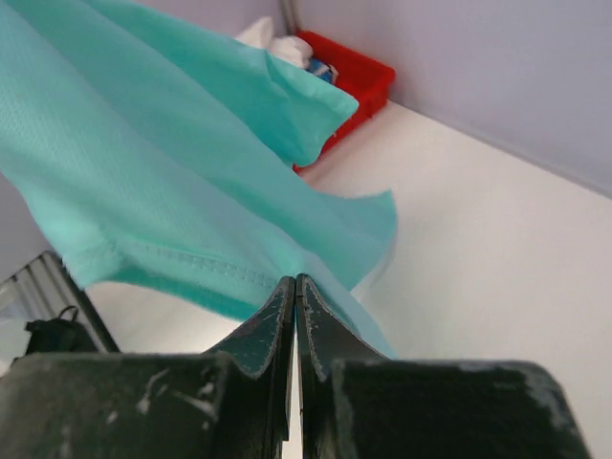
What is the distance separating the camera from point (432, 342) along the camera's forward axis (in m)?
0.512

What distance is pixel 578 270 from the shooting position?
1.721ft

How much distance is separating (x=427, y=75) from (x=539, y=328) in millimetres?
479

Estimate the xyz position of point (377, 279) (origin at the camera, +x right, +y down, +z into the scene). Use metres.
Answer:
(0.110, 0.073, 0.580)

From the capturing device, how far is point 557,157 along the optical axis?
2.017 feet

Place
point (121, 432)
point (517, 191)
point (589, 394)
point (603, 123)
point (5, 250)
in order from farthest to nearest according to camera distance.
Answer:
point (5, 250) > point (517, 191) > point (603, 123) > point (589, 394) > point (121, 432)

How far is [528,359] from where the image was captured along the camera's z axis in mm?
478

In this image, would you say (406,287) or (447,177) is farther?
(447,177)

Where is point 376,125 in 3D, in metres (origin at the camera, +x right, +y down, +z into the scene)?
(0.144, -0.219, 0.765)

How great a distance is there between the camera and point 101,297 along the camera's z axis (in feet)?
2.199

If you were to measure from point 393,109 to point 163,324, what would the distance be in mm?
607

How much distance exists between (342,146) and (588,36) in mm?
407

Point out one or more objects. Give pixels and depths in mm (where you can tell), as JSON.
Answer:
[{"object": "crumpled white t-shirt", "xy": [278, 43], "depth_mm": 812}, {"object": "striped t-shirt", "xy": [320, 70]}]

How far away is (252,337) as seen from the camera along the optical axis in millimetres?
86

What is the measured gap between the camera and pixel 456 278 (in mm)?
555

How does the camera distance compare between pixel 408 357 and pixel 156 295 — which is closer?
pixel 408 357

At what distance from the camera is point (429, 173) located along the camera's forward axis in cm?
67.1

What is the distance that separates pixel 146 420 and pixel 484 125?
2.512ft
